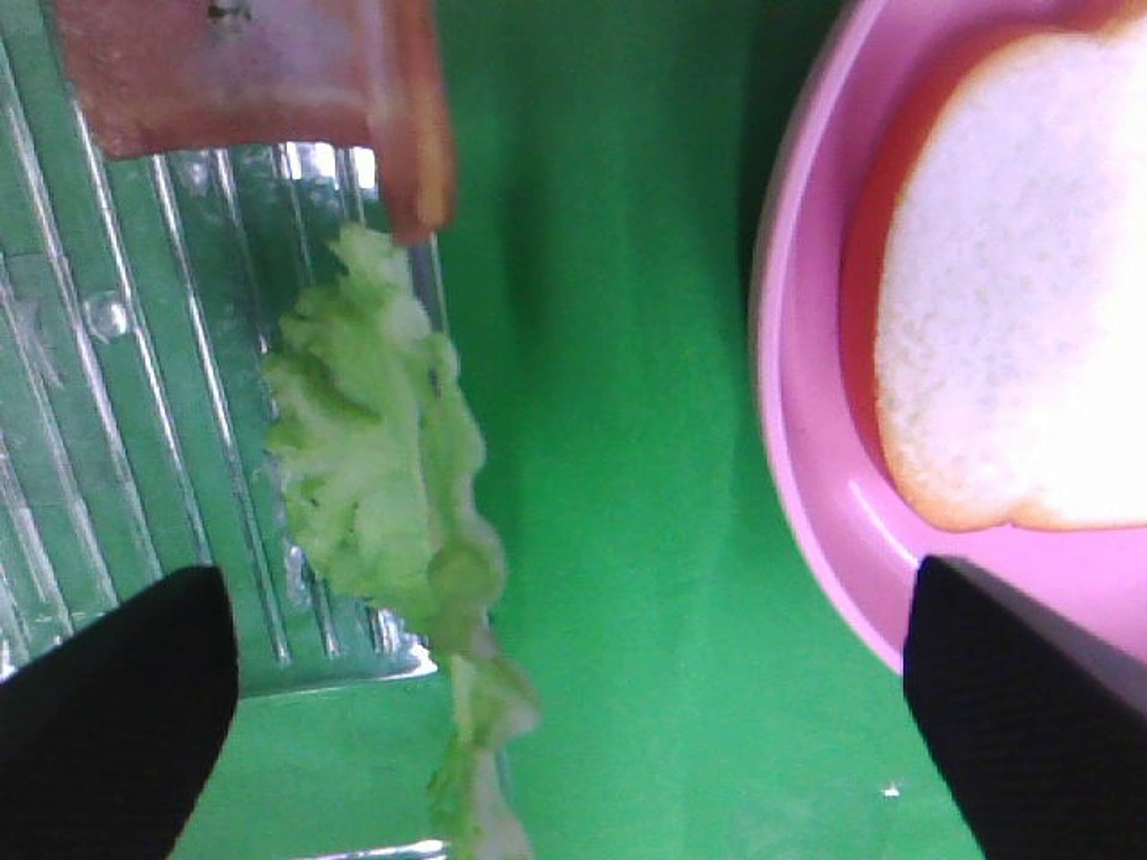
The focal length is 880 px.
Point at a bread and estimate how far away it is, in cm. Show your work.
Location: (1009, 260)
Opposite edges: (994, 38), (994, 524)
Apparent size = 524 − 38 = 486 px
True size ≈ 9.0 cm
Depth = focal length × true size ÷ apparent size = 880 × 9.0 ÷ 486 = 16.3 cm
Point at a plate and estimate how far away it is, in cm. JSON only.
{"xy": [862, 538], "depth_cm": 18.5}
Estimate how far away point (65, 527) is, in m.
0.185
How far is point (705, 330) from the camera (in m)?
0.183
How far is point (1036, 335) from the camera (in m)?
0.159
